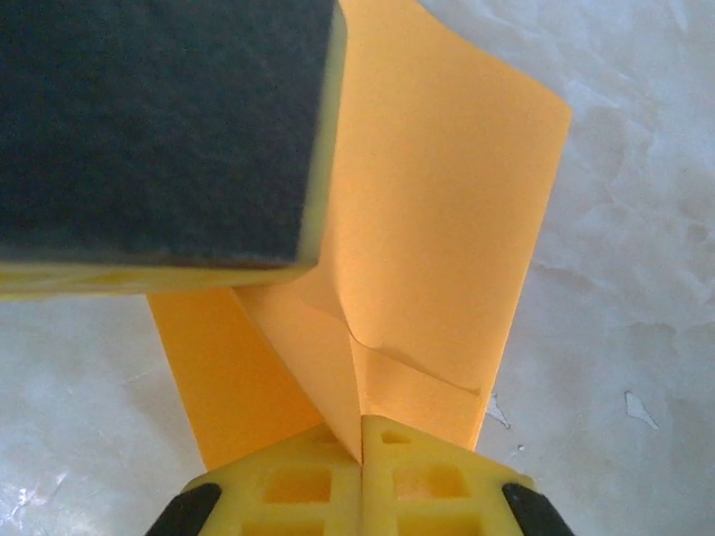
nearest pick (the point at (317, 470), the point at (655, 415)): point at (317, 470)
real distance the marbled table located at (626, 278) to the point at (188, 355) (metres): 0.136
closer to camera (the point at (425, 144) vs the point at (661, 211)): point at (425, 144)
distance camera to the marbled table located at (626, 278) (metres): 0.144
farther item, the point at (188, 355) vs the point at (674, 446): point at (674, 446)
